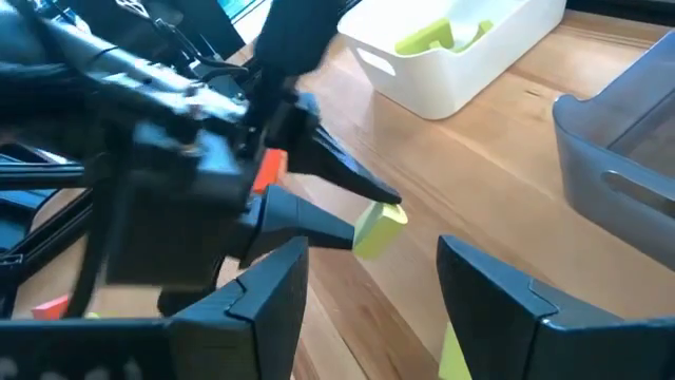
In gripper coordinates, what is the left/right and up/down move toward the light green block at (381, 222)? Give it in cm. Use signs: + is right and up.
(0.9, -2.5)
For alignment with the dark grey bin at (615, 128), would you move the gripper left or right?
right
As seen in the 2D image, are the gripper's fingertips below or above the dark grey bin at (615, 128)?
below
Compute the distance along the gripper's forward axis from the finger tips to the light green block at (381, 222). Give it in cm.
7.2
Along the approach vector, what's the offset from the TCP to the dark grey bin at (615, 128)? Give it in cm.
14.4
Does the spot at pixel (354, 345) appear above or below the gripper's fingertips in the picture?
below
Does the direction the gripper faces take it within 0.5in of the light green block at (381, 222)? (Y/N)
N
